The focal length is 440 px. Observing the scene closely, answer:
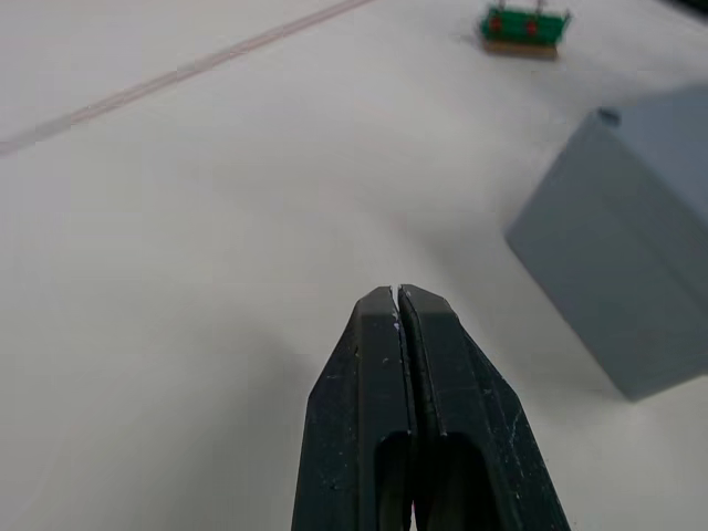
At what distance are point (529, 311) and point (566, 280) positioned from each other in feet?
0.060

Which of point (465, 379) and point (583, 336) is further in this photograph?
point (583, 336)

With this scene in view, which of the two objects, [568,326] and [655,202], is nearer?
[655,202]

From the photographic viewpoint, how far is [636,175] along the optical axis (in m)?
0.117

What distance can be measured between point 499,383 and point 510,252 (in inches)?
4.55

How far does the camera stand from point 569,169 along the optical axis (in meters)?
0.137

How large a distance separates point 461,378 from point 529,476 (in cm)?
1.5

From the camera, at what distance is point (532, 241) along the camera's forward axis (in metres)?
0.158

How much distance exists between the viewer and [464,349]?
69 millimetres

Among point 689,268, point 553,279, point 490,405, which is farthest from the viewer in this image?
point 553,279

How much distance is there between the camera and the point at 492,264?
6.60 inches

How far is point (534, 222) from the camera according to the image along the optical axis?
0.154m

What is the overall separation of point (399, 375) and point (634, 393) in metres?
0.110

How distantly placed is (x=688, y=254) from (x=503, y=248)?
0.223 ft

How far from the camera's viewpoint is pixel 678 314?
0.386 ft

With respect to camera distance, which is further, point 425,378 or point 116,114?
point 116,114

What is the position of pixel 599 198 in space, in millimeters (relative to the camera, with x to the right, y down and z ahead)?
(73, -20, 130)

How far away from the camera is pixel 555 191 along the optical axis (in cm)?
14.4

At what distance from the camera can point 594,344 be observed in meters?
0.144

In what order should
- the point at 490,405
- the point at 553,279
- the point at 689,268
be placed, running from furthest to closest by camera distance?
the point at 553,279 > the point at 689,268 > the point at 490,405

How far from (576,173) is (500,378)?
94mm

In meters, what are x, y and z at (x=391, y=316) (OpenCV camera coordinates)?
(0.006, 0.009, 0.076)

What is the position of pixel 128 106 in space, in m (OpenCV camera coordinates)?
(-0.098, -0.068, 0.187)
